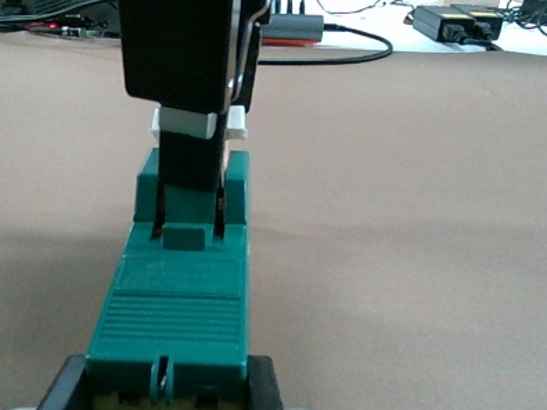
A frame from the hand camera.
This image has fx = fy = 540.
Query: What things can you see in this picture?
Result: I can see a teal ridged part held by a black gripper, a brown surface, some black cables, and dark boxes that look like power adapters in the background.
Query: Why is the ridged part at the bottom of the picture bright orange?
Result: It isn't orange; the ridged part is teal green.
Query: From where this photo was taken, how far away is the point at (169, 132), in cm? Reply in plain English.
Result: That's 16.8 cm.
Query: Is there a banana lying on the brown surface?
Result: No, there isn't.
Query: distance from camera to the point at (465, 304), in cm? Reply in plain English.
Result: About 21.9 cm.
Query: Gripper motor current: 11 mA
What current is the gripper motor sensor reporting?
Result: The gripper motor current reads 11 mA.
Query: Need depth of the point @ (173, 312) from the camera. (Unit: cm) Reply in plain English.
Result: I'd say 15.3 cm.
